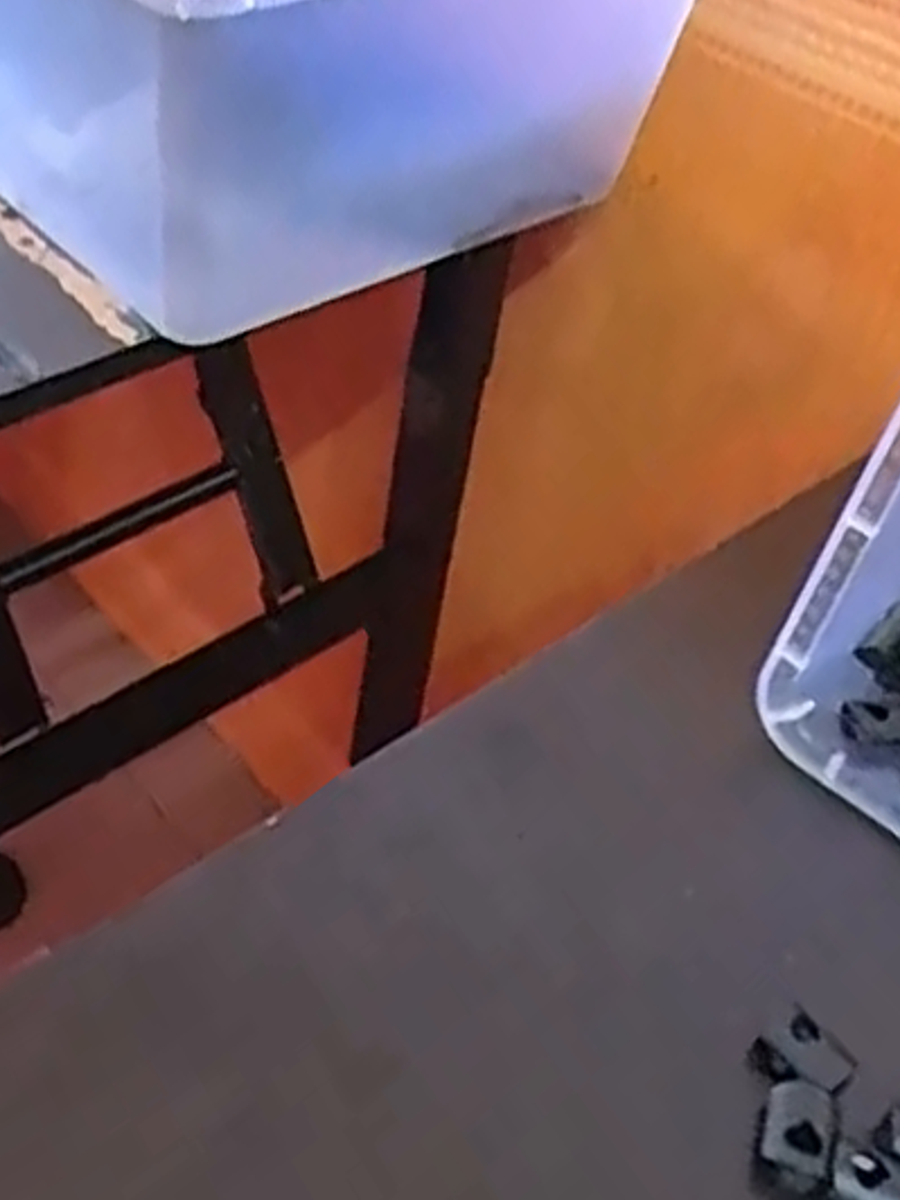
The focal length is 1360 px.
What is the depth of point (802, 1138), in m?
0.29
